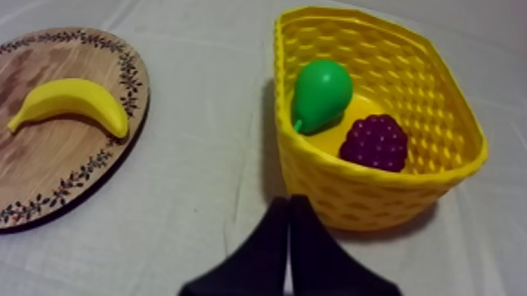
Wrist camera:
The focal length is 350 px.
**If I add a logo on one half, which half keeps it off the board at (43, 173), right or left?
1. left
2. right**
2.

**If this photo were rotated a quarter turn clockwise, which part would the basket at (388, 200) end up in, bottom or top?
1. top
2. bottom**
2.

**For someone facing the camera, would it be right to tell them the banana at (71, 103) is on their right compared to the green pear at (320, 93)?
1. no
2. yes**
2.

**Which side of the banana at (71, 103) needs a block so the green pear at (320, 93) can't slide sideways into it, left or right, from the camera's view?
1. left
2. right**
2.

